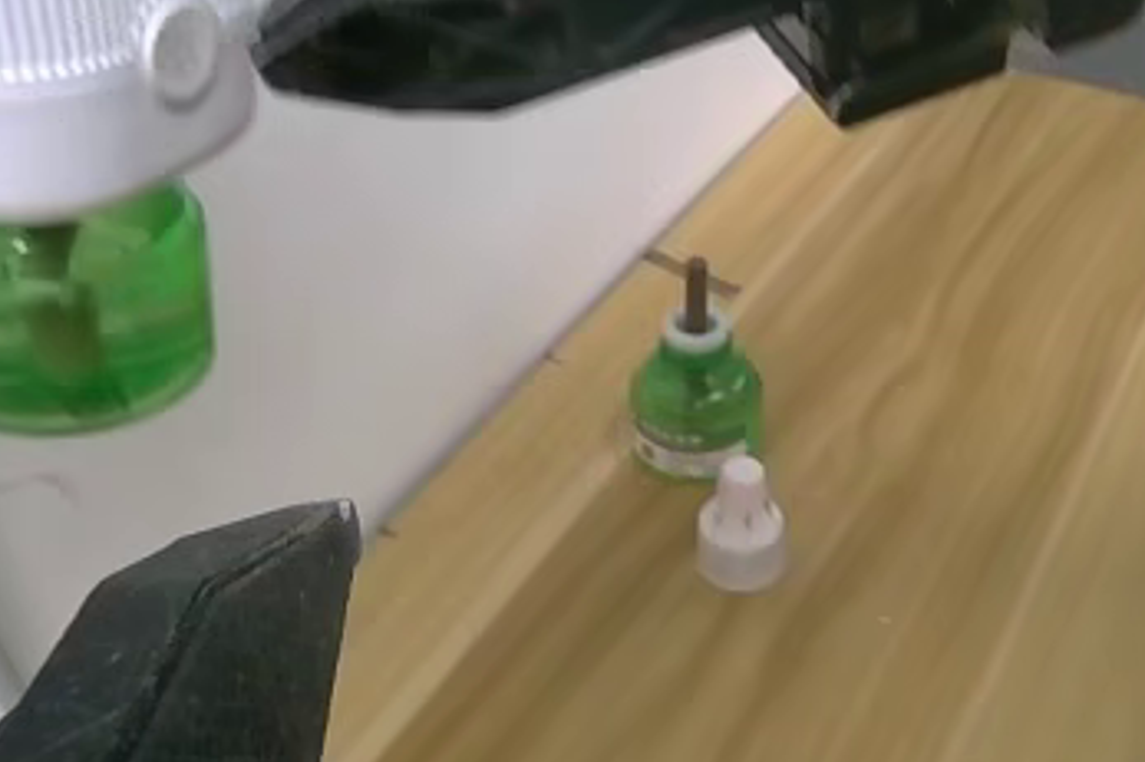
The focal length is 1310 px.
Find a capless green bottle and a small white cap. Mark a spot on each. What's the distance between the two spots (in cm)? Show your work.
Capless green bottle: at (684, 400), depth: about 42.2 cm
Small white cap: at (734, 526), depth: about 39.2 cm
Difference across the image: about 4.1 cm
Depth difference = 42.2 - 39.2 = 3.0 cm
Distance = sqrt(difference across the image^2 + depth difference^2) = sqrt(4.1^2 + 3.0^2) = 5.1 cm
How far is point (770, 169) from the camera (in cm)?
57.3
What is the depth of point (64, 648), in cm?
7.3
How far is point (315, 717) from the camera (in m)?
0.089
